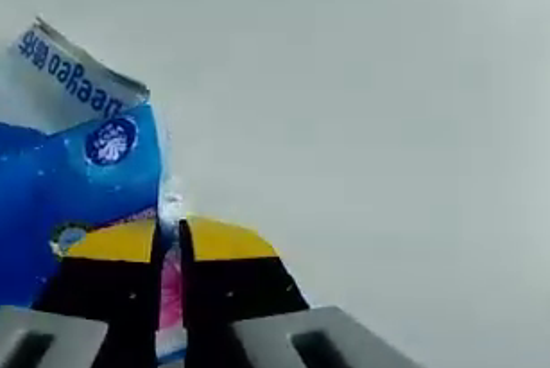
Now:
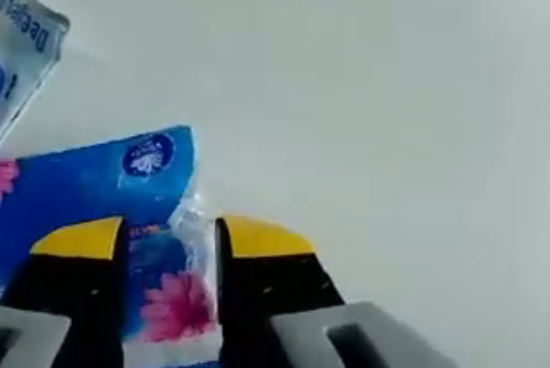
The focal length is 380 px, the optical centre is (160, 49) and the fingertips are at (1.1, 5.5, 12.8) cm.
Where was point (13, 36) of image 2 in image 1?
[67, 108]
